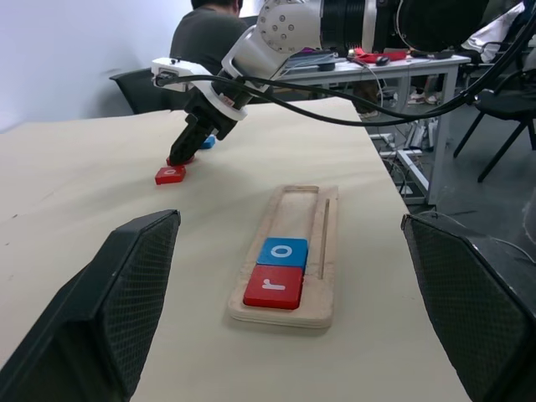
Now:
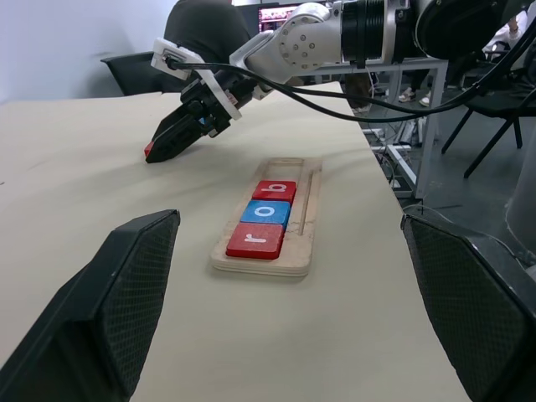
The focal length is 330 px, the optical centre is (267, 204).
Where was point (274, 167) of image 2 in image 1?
[288, 196]
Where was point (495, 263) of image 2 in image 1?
on the gripper
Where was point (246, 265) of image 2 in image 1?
[265, 316]
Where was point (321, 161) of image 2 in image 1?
[336, 188]
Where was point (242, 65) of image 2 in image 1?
moved
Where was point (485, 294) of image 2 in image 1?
on the gripper
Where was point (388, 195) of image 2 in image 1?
hidden
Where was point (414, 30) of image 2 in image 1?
moved
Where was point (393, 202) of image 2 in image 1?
hidden
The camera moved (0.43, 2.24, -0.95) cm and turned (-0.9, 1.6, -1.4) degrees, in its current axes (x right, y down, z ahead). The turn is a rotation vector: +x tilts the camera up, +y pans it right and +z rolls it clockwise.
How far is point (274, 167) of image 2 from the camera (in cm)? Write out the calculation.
Same point in image 1: (288, 196)
Lens distortion: small
Corrected for the turn = (288, 196) rotated by (0.9, -1.6, 1.4) degrees = (279, 191)
Shift in y = 191 - 167 = 24 px
Pixels from centre = 191 - 204 = -13 px
Depth = (focal length × move down - pixels from centre × move ahead) / shift = (330 × 2.24 - (-13) × (-0.95)) / 24 = (739.2 - 12.35) / 24 = 726.85 / 24 = 30.3 cm
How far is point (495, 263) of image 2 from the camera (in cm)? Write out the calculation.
Same point in image 1: it moves with the camera, so can't triangulate
Depth ≈ 6.5 cm
